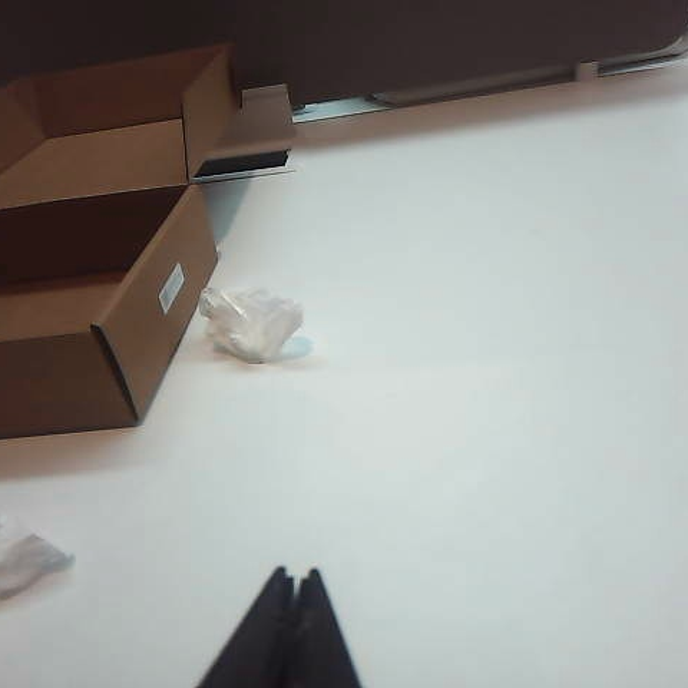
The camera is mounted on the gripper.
(1) Moving right, would the box seen at (43, 301) be retreating from the gripper?
Solution: No
(2) Would a 20 centimetres advance along the gripper axis move the fingertips beyond the level of the box seen at (43, 301)?
Solution: No
(3) What's the sideways direction that gets the gripper clear of the white label seen at (174, 283)?
Solution: Right
